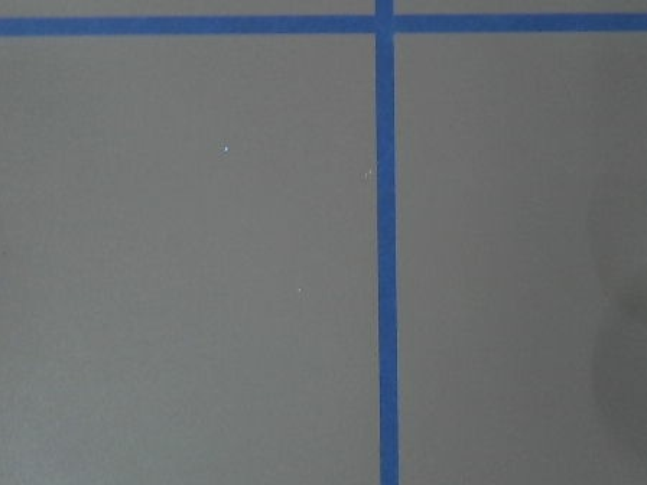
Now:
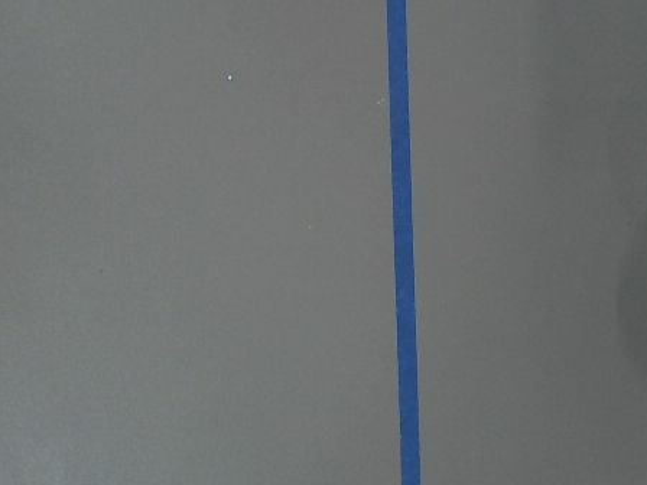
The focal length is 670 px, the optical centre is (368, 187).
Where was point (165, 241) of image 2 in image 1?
[164, 301]
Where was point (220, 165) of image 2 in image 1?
[216, 231]
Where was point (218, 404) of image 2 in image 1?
[212, 452]
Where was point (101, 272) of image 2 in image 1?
[106, 328]
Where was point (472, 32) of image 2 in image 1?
[458, 109]
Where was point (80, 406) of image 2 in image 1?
[86, 449]
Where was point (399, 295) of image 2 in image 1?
[382, 356]
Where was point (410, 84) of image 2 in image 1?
[397, 158]
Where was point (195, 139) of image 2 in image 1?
[193, 207]
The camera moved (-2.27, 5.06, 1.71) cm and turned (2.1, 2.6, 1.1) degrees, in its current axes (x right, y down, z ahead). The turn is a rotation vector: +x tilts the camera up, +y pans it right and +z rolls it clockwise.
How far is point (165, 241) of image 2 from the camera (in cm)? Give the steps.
Same point in image 1: (164, 301)
Lens distortion: small
Without the rotation = (164, 301) rotated by (-2.1, -2.6, -1.1) degrees = (131, 333)
Disparity in y = 333 - 241 = 92 px
Pixels from centre = 333 - 187 = 146 px
Depth = (focal length × move down - pixels from centre × move ahead) / disparity = (670 × 5.06 - 146 × 1.71) / 92 = (3390.2 - 249.66) / 92 = 3140.54 / 92 = 34.1 cm
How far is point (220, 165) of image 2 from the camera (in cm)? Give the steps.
Same point in image 1: (216, 231)
Lens distortion: small
Without the rotation = (216, 231) rotated by (-2.1, -2.6, -1.1) degrees = (184, 260)
Disparity in y = 260 - 165 = 95 px
Pixels from centre = 260 - 187 = 73 px
Depth = (focal length × move down - pixels from centre × move ahead) / disparity = (670 × 5.06 - 73 × 1.71) / 95 = (3390.2 - 124.83) / 95 = 3265.37 / 95 = 34.4 cm
